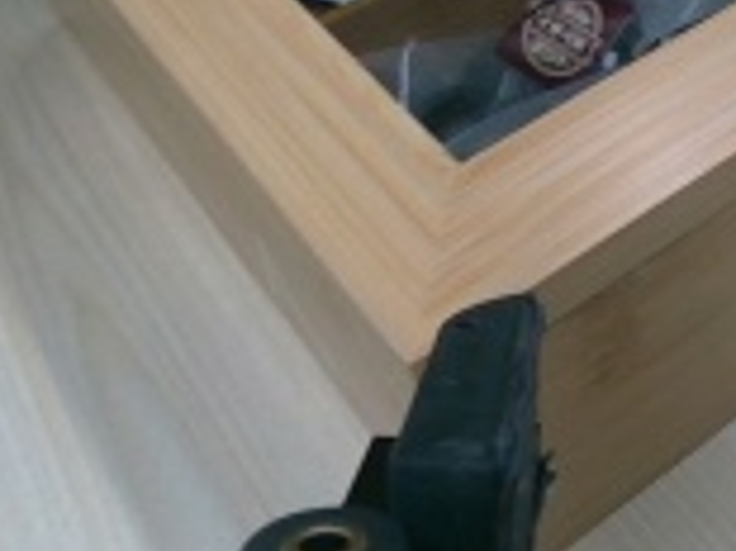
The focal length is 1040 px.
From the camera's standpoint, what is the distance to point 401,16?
199mm

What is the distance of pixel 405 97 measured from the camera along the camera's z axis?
192mm

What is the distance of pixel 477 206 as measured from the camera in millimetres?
142

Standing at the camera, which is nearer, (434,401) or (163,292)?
(434,401)

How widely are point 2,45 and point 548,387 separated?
0.793 feet

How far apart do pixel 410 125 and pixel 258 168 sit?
0.88 inches

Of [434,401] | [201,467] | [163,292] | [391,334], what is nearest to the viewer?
[434,401]

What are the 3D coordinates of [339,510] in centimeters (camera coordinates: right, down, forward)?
(-0.2, 1.6, 7.3)

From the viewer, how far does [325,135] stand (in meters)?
0.16

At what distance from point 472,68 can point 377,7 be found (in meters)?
0.02

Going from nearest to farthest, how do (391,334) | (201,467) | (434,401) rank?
(434,401)
(391,334)
(201,467)

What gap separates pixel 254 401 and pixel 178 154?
0.06 m

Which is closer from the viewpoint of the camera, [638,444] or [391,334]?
[391,334]

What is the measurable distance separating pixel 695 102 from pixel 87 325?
168mm

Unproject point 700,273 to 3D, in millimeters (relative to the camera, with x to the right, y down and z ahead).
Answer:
(52, -1, 157)

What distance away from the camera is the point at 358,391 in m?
0.20

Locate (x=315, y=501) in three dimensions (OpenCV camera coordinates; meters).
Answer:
(-0.010, 0.047, 0.220)

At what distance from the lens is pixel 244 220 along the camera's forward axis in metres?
0.21

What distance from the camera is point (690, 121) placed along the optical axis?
5.59 inches

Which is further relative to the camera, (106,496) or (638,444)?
(106,496)

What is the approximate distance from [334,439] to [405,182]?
94 mm

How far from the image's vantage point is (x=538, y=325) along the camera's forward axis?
0.10 metres

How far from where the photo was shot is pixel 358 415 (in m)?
0.23
